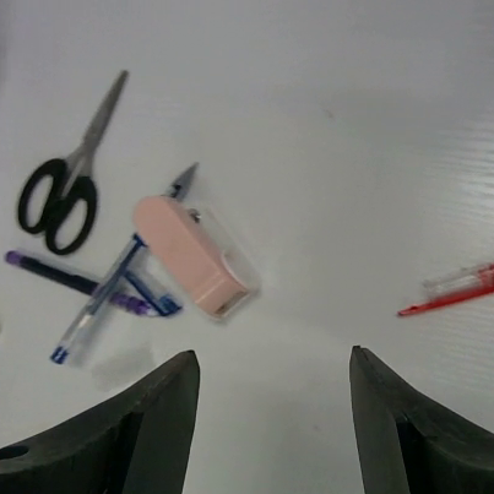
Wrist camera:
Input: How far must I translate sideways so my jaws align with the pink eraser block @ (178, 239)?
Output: Left by 1.8 inches
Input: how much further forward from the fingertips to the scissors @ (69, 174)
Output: 6.5 inches
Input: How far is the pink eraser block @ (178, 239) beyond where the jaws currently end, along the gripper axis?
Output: 3.3 inches
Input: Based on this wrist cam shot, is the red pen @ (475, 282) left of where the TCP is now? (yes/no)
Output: No
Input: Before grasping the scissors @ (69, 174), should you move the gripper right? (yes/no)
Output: No
